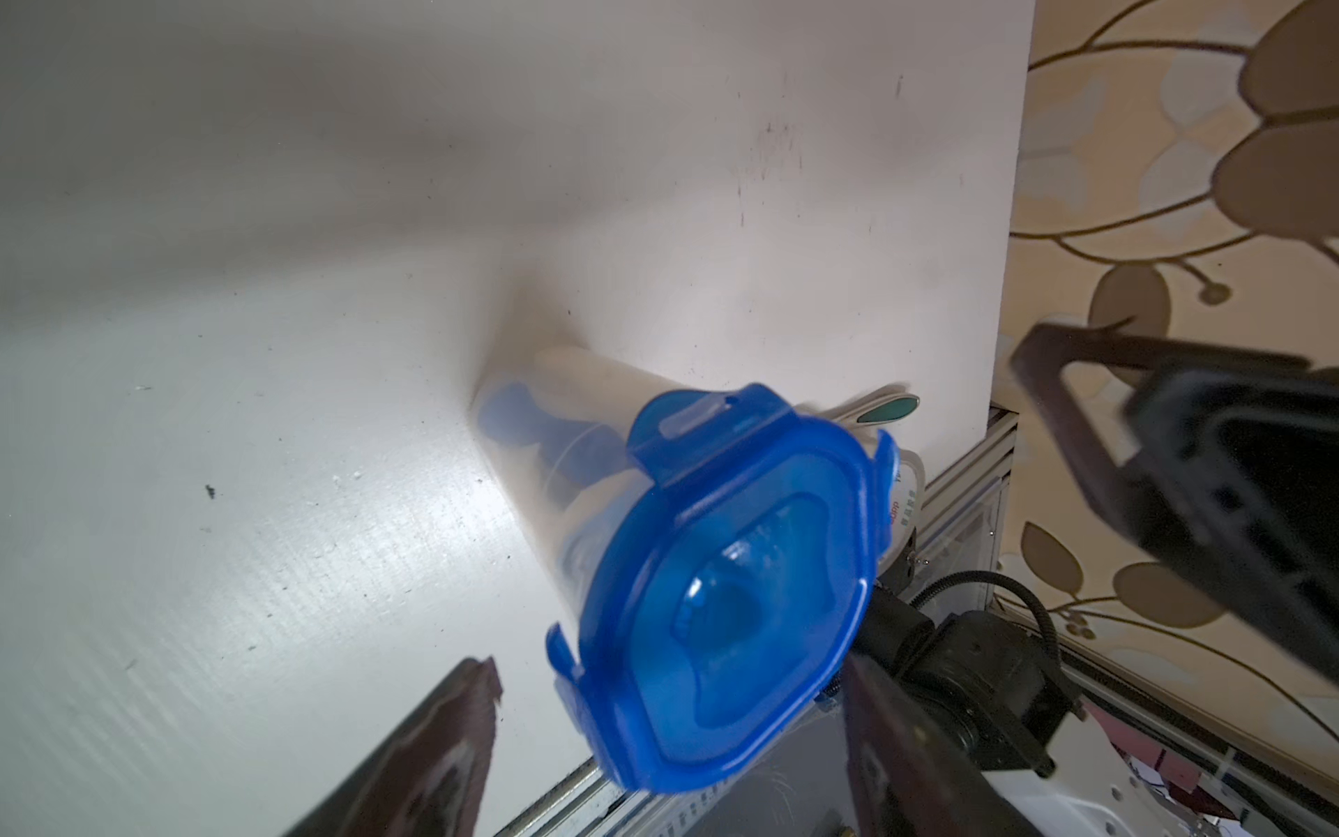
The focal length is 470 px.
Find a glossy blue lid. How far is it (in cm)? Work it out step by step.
Pixel: (685, 640)
Endpoints: (638, 788), (792, 410)
Apparent size = sqrt((792 - 638)**2 + (788 - 410)**2) = 408 px
Actual size ~ 7.8 cm
Depth = focal length * actual size / apparent size = 470 * 7.8 / 408 = 9.0 cm
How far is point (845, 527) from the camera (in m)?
0.11
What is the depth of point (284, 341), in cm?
15.9
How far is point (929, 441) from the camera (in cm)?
42.8
